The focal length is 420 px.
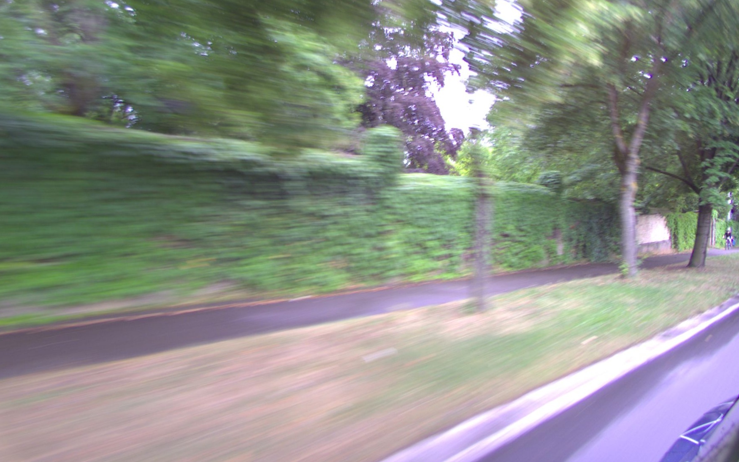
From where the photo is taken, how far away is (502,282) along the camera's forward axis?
34.2ft

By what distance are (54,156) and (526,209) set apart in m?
12.2

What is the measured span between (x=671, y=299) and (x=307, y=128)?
24.2 ft

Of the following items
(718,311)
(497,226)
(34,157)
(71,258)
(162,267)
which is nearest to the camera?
(34,157)

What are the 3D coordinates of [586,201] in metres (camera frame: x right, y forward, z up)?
(8.87, 17.39, 1.16)

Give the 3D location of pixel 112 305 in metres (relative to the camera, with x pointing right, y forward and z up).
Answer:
(-3.65, 5.84, -1.02)

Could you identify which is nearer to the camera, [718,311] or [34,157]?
[34,157]

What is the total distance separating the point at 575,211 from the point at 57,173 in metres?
16.3

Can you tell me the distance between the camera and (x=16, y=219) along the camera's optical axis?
499cm

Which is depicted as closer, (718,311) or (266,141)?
(266,141)

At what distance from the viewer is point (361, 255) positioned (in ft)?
28.9

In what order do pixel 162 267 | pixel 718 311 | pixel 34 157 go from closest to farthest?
pixel 34 157 → pixel 162 267 → pixel 718 311

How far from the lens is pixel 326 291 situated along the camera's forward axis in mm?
8017

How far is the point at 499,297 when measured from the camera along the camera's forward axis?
25.5 ft

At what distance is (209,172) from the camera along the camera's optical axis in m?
6.66

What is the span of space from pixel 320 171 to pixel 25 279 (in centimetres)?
475

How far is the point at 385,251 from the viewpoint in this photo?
9211mm

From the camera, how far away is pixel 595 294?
8.28 metres

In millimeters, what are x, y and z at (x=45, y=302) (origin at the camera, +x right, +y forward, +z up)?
(-4220, 5344, -893)

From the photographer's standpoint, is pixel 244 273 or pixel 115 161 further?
pixel 244 273

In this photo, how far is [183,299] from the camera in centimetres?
642

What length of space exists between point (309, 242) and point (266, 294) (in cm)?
132

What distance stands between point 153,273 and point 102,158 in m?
1.72
